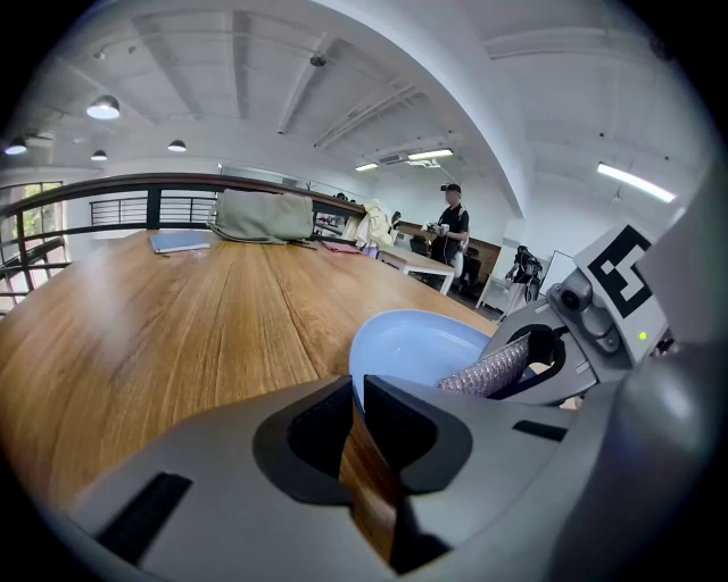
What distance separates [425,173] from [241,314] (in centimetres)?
565.4

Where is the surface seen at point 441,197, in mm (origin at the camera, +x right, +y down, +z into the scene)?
(2154, -2541, 4023)

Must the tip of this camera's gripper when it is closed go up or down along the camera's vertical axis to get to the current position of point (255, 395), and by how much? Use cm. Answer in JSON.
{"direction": "down", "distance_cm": 2.5}

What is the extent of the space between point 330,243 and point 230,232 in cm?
42.7

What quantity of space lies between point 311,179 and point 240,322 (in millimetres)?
6116

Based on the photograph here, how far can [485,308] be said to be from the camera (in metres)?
3.286

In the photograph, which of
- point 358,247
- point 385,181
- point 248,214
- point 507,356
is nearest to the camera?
point 507,356

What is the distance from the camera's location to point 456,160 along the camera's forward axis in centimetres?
314.6

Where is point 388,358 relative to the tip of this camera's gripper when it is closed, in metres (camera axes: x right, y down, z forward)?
(0.021, 0.021, 0.070)

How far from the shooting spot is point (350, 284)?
379 millimetres

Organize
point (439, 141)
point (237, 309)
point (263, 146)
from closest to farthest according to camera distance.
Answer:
point (237, 309), point (439, 141), point (263, 146)

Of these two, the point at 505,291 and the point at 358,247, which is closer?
the point at 358,247

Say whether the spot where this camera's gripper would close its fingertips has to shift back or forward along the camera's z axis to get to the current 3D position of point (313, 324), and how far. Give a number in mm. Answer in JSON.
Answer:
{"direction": "forward", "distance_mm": 99}

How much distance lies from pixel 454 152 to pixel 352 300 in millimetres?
4574

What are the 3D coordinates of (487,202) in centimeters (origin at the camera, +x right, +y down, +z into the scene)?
(298.6, -211.1, 326.9)

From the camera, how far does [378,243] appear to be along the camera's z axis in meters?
1.036

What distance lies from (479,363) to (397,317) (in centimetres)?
13.3

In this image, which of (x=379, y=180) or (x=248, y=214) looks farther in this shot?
(x=379, y=180)

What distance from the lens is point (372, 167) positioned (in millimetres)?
4811

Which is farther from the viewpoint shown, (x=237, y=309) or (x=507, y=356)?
(x=237, y=309)

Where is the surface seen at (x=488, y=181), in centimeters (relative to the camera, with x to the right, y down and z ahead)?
(304.8, -265.7, 313.8)

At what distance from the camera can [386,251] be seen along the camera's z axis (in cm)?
126.6

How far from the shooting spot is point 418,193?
14.735 ft

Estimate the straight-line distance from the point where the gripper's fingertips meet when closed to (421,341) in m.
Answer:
0.133

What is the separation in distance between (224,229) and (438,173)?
531.2 centimetres

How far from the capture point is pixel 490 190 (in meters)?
3.145

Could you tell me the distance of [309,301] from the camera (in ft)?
0.855
